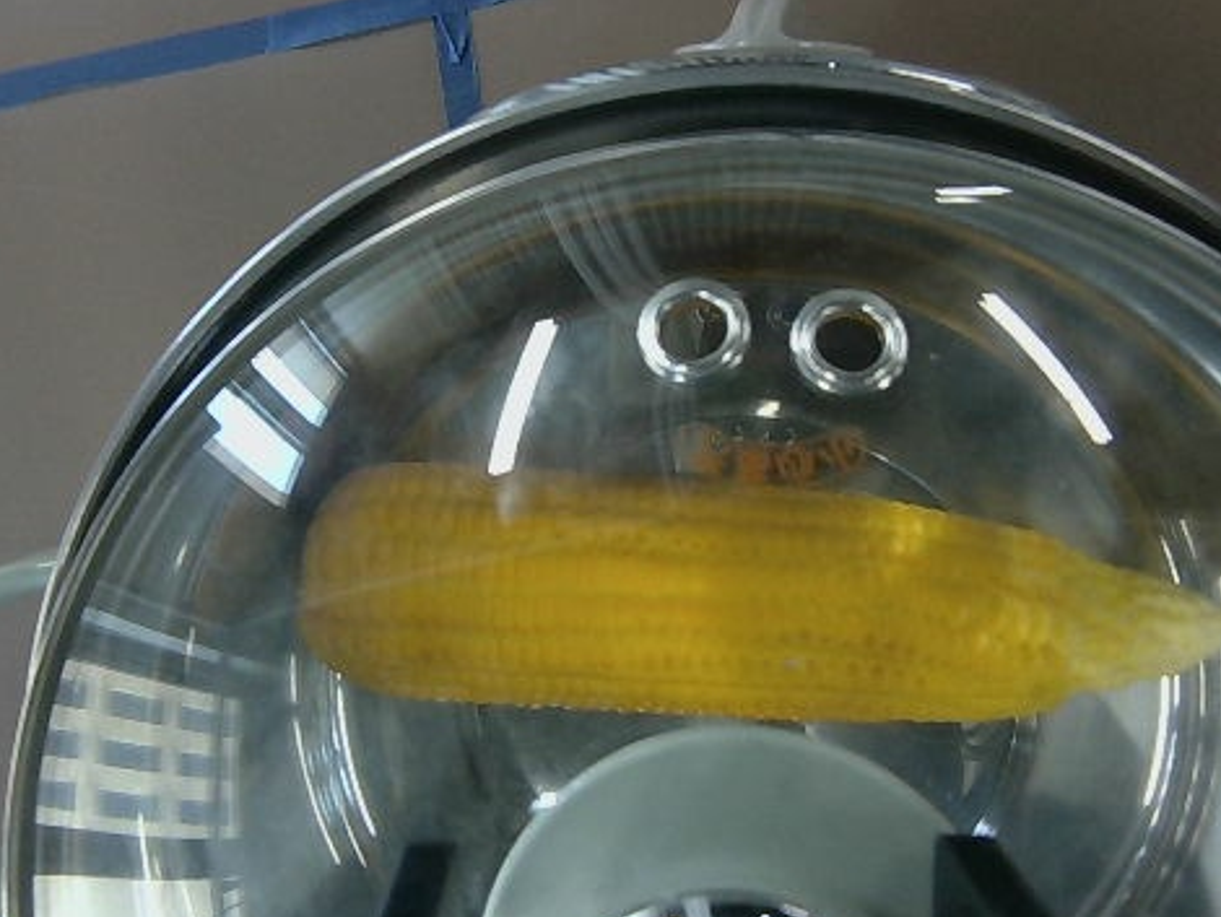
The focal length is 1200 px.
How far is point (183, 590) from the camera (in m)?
0.211
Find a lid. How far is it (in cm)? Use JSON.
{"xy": [370, 549], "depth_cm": 23.1}
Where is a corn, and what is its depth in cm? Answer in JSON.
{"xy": [541, 588], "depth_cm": 22.8}
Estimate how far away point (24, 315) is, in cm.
33.9
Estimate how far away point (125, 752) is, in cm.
21.1
